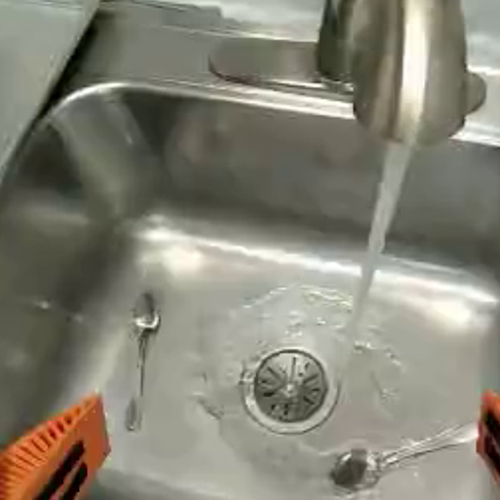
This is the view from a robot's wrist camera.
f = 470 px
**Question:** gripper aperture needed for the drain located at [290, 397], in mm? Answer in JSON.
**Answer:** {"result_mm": 99}

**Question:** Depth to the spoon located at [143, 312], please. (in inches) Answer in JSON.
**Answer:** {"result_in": 22.6}

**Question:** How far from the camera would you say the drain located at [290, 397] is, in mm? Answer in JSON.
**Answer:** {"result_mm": 553}

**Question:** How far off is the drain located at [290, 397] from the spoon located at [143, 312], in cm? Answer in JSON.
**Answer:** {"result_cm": 20.4}

